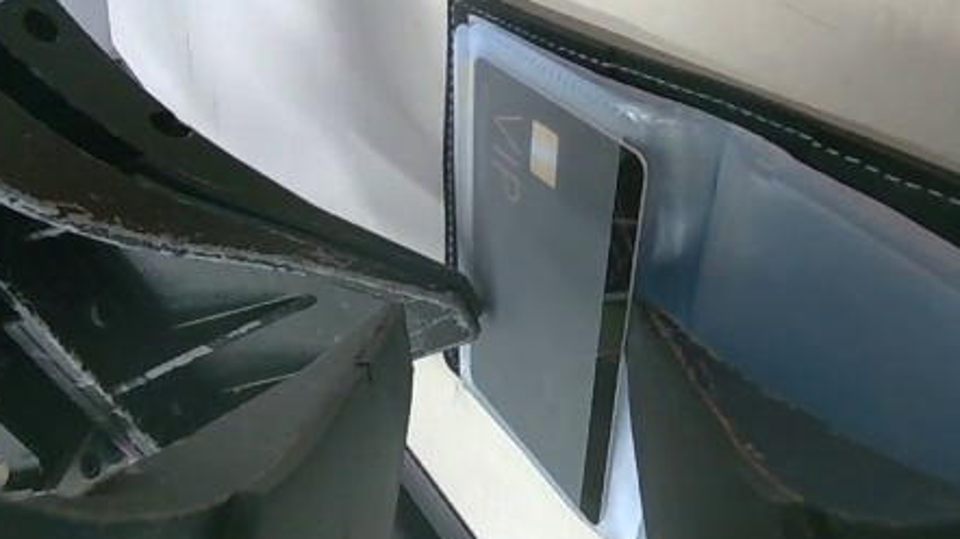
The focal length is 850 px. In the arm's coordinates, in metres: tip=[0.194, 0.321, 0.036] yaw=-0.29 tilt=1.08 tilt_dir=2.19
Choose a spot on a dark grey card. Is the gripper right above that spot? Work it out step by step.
Dark grey card: at (557, 185)
Where the gripper would land: (599, 294)
Error right in the image ≈ -0.012 m
Error up in the image ≈ 0.018 m
Image right, in the arm's axes = (cos(yaw), sin(yaw)) = (cos(-0.29), sin(-0.29)) = (0.958, -0.286)
Image up, in the arm's axes = (-sin(yaw), cos(yaw)) = (0.286, 0.958)
Move = error right * image right + error up * image up = -0.012 * (0.958, -0.286) + 0.018 * (0.286, 0.958) = (-0.006, 0.021) m
Target = tip + move = (0.194, 0.321) + (-0.006, 0.021) = (0.188, 0.342) m
Length of the move = sqrt((-0.006)^2 + 0.021^2) = 0.022 m
Lined up (within 0.02 m)? 0.022 >= 0.02, so no
